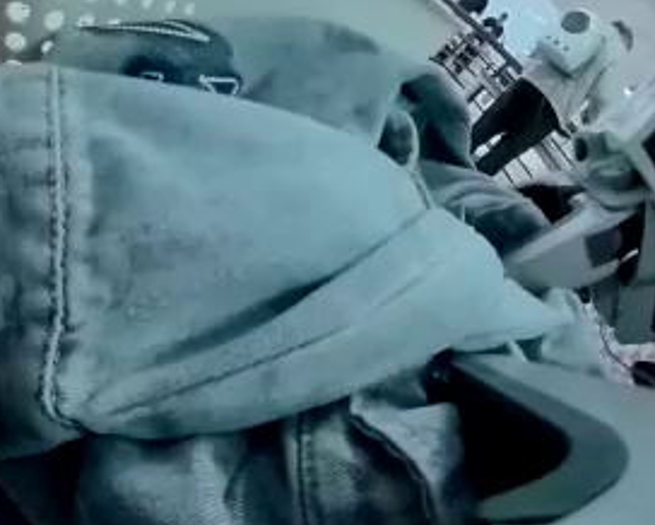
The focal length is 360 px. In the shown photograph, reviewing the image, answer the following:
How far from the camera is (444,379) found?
3.77 inches

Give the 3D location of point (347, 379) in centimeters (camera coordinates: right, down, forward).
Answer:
(0.5, 2.5, 7.9)

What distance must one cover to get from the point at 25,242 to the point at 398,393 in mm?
92

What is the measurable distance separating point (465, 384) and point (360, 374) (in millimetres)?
29

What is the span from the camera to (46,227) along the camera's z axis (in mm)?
59

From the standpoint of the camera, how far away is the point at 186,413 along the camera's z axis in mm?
66

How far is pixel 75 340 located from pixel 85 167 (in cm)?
3.6

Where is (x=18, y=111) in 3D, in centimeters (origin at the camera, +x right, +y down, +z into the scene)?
(-6.6, -3.1, 5.5)

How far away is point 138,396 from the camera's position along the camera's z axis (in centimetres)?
6.4

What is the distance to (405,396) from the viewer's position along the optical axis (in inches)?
3.55

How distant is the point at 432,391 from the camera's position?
97 millimetres

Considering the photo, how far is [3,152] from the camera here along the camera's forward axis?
55mm

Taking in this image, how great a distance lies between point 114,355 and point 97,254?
2.1 cm

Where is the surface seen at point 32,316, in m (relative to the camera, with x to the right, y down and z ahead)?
(-0.059, 0.014, 0.059)

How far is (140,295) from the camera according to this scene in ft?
0.220

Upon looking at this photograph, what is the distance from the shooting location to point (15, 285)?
0.058m

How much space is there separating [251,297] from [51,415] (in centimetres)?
4.9

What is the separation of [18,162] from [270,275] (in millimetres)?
61
